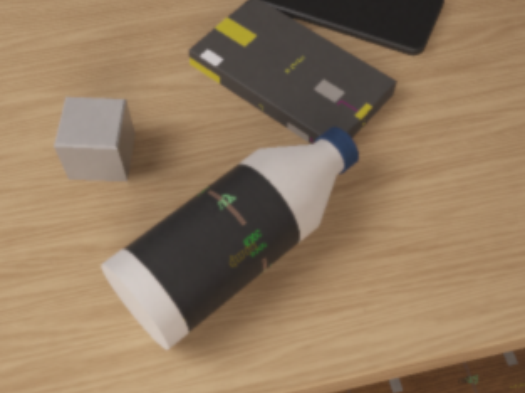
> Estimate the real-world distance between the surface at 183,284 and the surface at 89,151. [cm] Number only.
13.1
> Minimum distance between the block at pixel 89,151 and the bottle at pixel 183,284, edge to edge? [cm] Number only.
6.2
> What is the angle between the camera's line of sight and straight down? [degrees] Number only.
32
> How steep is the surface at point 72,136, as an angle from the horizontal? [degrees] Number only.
2
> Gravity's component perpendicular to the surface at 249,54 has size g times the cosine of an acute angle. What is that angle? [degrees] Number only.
0
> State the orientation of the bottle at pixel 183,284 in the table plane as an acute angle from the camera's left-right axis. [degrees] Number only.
42
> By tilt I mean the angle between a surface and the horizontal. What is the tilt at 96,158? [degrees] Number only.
90
